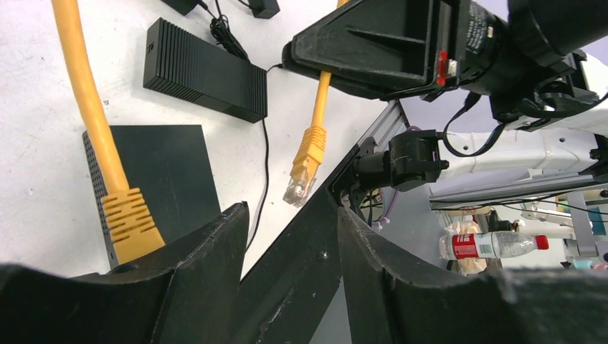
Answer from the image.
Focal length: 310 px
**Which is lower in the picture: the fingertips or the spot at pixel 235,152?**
The fingertips.

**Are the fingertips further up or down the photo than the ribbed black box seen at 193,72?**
Down.

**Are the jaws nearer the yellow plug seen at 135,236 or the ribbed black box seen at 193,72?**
The yellow plug.

